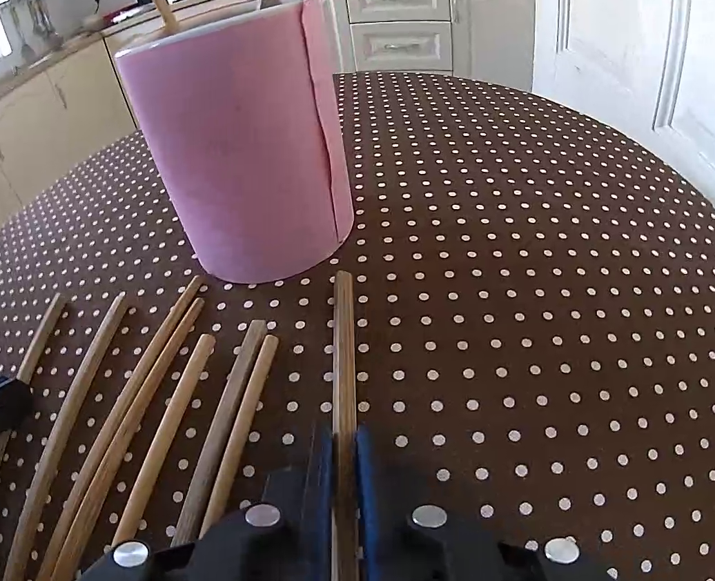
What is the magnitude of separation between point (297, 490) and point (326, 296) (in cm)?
9.2

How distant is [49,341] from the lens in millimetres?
169

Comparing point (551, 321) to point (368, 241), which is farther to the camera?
point (368, 241)

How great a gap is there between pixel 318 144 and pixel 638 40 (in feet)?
1.50

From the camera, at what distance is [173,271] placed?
0.19m

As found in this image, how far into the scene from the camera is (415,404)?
129 mm

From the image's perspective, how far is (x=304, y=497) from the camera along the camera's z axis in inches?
3.18

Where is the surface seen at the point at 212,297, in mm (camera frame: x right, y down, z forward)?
(-61, 2, 174)

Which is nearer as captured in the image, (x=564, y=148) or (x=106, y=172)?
(x=564, y=148)

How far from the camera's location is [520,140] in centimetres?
24.6

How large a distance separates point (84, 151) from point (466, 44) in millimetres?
1661

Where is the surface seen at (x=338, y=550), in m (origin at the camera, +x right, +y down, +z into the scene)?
(-0.004, 0.065, 0.093)

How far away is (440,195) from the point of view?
0.680 ft

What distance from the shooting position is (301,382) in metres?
0.14

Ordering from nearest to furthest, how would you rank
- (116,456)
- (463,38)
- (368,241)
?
(116,456)
(368,241)
(463,38)

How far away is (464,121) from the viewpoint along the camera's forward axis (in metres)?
0.27

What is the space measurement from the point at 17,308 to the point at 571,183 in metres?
0.32
